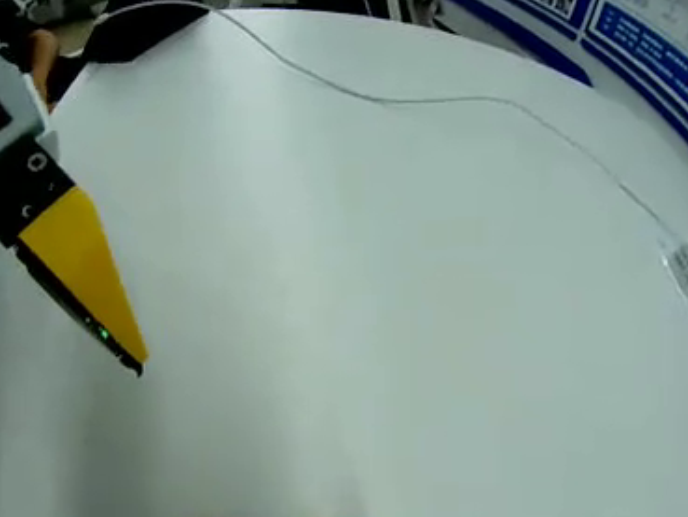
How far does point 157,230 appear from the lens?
0.639 feet

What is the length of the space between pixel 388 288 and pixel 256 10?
532 mm

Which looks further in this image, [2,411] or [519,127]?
[519,127]

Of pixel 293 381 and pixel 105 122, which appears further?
pixel 105 122

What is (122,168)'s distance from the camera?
22.4 centimetres

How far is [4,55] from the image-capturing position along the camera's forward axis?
75 mm

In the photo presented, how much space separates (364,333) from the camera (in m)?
0.18

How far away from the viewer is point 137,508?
0.354ft

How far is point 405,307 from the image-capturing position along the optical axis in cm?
19.3

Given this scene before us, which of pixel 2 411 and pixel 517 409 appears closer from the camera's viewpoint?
pixel 2 411

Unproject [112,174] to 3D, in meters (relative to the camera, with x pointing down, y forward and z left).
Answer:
(-0.061, 0.220, 0.144)

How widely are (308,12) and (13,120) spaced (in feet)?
1.92

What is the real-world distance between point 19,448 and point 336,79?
0.37 metres

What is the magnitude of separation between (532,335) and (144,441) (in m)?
0.20

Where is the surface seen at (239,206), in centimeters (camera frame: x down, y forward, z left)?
(-3.1, 21.6, 5.7)

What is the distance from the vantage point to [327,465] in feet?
0.45

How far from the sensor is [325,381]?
15.9 centimetres

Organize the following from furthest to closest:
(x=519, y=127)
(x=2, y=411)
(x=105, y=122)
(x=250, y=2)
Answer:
(x=250, y=2) > (x=519, y=127) > (x=105, y=122) > (x=2, y=411)

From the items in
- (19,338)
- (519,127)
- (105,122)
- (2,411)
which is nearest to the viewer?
(2,411)

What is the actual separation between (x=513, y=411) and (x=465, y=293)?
6.7 cm

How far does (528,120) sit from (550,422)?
14.04 inches

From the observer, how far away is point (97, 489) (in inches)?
4.24

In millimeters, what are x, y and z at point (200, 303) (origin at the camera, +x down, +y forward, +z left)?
(20, 171, 65)
